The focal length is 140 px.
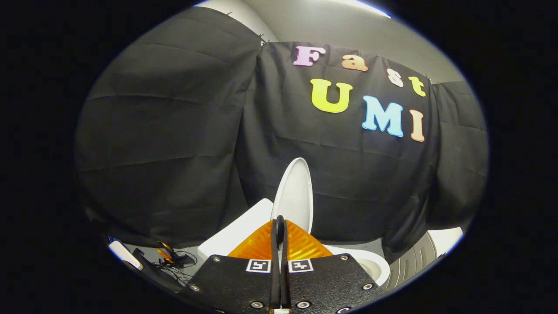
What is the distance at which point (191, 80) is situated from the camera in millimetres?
536

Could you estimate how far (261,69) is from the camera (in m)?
0.95

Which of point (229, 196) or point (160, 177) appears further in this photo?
point (229, 196)

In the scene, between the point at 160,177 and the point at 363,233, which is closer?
the point at 160,177

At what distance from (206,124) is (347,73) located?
119.7cm

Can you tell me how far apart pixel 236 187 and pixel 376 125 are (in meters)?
1.21

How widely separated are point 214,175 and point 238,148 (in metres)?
0.33

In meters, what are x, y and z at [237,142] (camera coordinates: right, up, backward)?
(-0.347, 0.176, -1.044)

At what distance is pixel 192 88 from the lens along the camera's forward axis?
0.57m

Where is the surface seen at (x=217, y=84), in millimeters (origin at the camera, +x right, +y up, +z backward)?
(-417, 577, -715)

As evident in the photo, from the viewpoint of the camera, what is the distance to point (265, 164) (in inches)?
41.70

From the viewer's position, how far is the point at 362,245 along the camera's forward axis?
1.00m

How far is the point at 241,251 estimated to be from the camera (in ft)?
0.27

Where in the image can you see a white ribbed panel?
(413, 257)

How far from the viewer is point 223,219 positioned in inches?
36.86

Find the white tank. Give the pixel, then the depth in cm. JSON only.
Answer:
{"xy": [238, 236], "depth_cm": 30.0}

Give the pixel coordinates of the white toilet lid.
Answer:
(297,191)

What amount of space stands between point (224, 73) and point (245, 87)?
0.24m

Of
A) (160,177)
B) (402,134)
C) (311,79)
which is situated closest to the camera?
(160,177)

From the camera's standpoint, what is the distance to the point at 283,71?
38.06 inches
